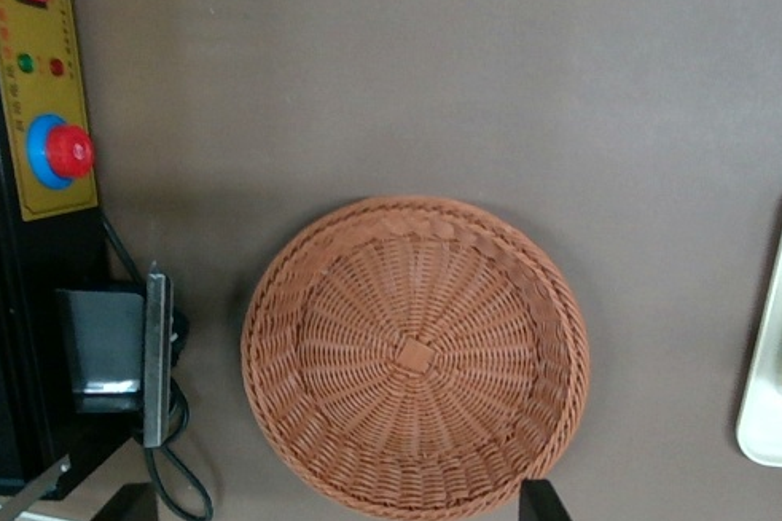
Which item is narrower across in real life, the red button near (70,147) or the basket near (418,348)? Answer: red button
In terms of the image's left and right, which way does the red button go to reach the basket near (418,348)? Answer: right
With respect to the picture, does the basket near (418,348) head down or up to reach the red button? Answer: up
